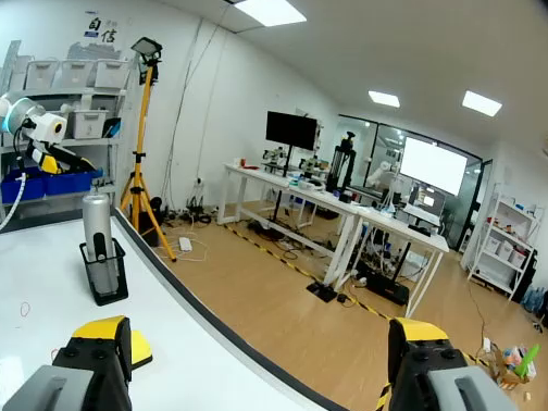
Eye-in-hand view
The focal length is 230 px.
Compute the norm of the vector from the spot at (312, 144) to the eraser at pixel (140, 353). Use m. Approx. 2.428 m
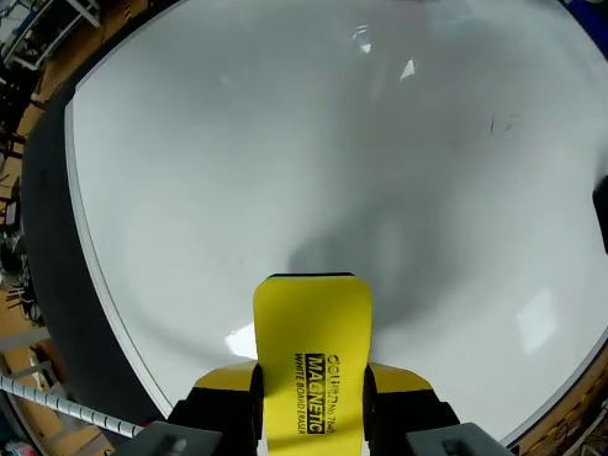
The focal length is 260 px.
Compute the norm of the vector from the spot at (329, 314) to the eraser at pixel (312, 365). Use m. Approx. 0.022 m
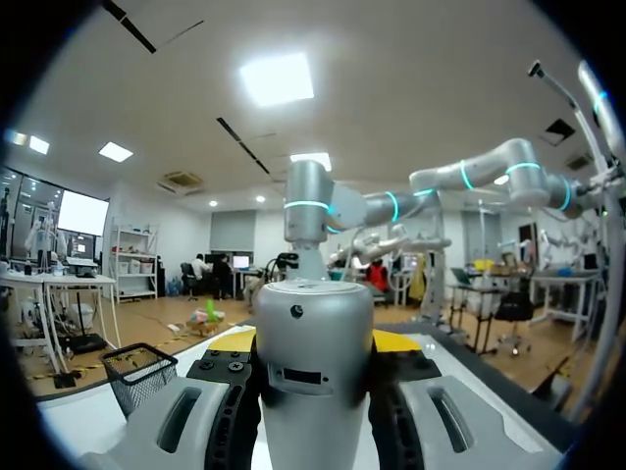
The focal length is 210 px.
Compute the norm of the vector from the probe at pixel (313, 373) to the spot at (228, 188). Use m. Approx. 4.758 m
